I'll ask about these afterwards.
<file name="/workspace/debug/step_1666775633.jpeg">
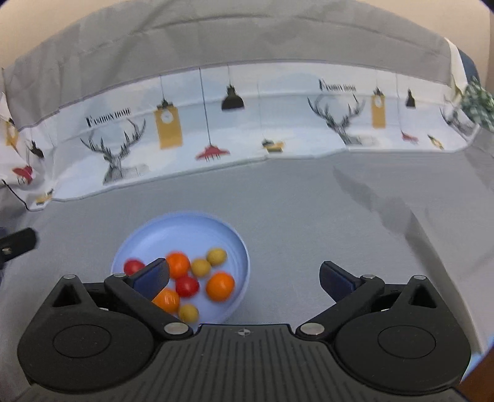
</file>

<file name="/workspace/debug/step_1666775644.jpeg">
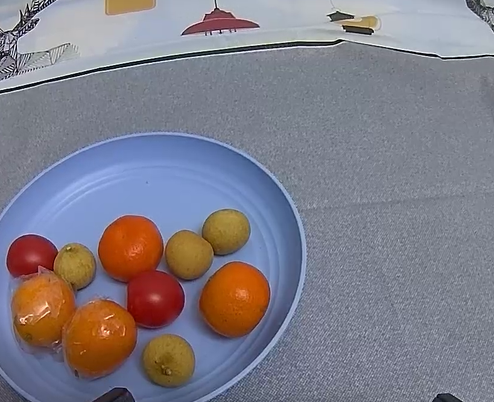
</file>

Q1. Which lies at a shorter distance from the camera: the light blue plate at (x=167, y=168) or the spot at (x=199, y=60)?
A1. The light blue plate at (x=167, y=168)

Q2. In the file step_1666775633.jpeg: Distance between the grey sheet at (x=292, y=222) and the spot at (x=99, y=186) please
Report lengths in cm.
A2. 44.2 cm

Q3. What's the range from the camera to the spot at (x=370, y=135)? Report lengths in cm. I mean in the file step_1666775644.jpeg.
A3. 35.0 cm

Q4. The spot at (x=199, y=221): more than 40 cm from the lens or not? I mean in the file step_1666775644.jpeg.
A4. No

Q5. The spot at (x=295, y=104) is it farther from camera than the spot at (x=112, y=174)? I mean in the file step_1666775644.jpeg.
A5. Yes

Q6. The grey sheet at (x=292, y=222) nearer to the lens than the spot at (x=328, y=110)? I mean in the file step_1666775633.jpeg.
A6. Yes

